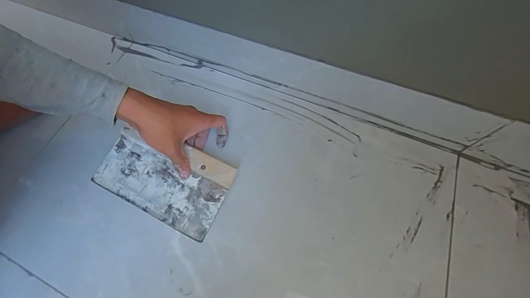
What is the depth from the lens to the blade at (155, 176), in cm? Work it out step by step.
Edge pixels: (109, 151), (220, 207)
Physical size parallel to the image plane ~ 18.5 cm
Size in pixels = sqrt((220 - 109)**2 + (207 - 151)**2) = 124 px
Focal length ~ 280 px
Depth = focal length * physical size / size in pixels = 280 * 18.5 / 124 = 41.8 cm
